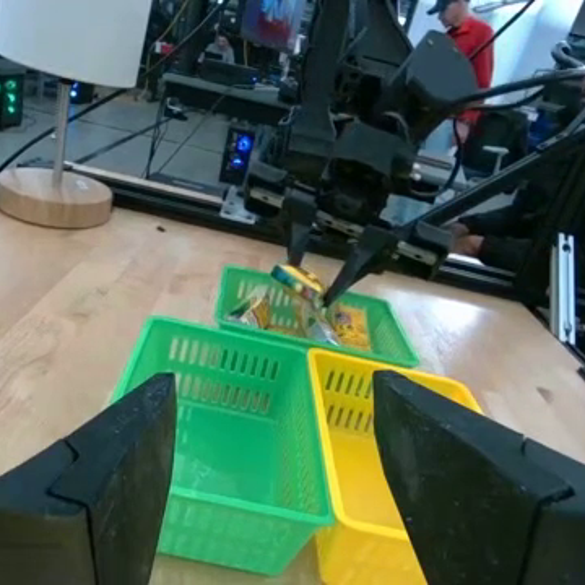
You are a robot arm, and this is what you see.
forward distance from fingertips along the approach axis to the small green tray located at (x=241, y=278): 0.360 meters.
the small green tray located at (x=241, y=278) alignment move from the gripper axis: 0.006 meters to the right, 0.090 meters down.
